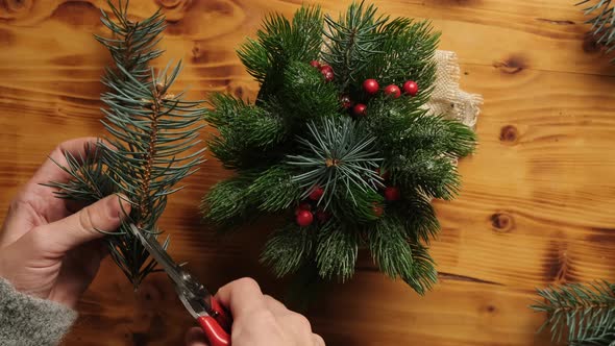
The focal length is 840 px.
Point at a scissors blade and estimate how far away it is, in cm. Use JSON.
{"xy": [161, 256], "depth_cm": 55.7}
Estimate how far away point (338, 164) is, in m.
0.537
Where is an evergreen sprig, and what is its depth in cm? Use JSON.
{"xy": [337, 158], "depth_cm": 53.7}
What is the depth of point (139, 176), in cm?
54.2
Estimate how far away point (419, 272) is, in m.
0.594
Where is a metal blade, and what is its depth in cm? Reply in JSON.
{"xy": [177, 275], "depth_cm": 56.7}
